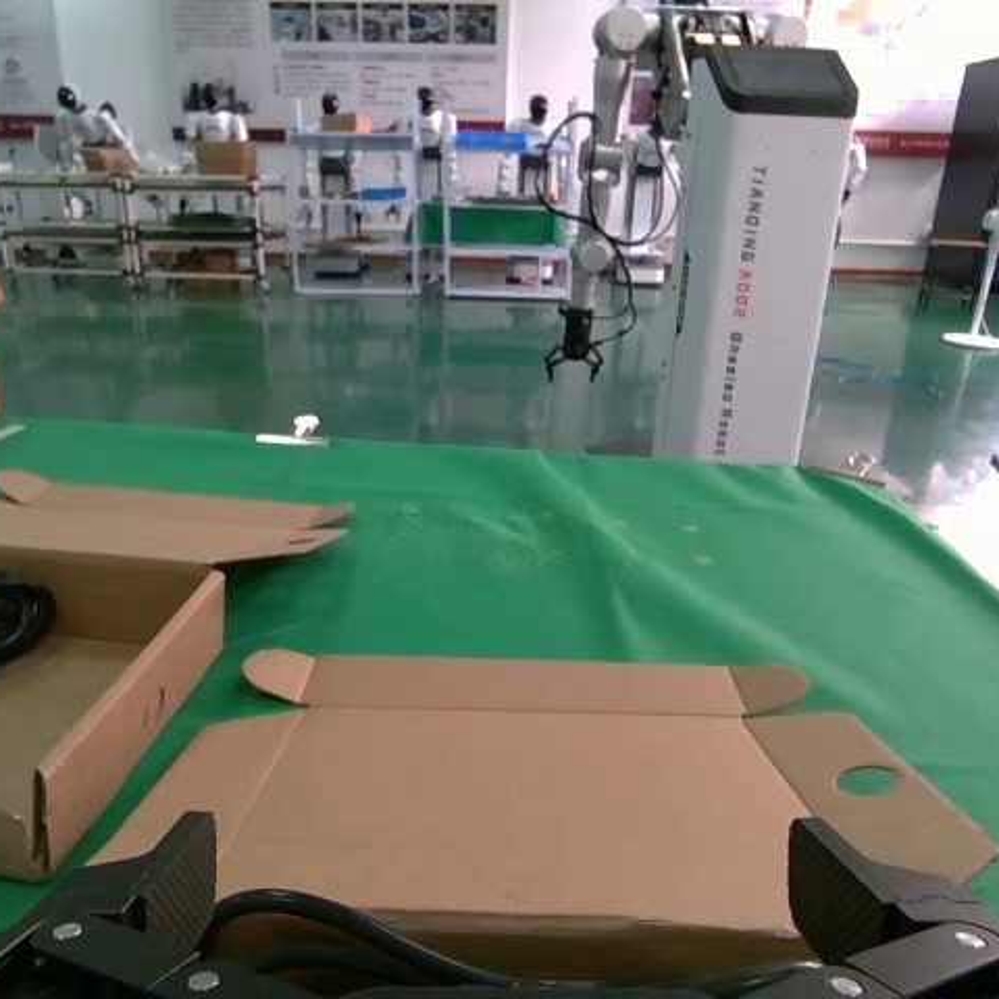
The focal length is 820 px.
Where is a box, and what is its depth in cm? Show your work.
Position in the image: (540, 816)
Edge pixels: (139, 805), (980, 830)
Apparent size = sqrt((980 - 139)**2 + (830 - 805)**2) = 841 px
True size ~ 34.6 cm
Distance = focal length * true size / apparent size = 820 * 34.6 / 841 = 33.7 cm
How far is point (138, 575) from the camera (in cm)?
46.3
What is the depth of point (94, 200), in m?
5.681
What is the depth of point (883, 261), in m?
5.476
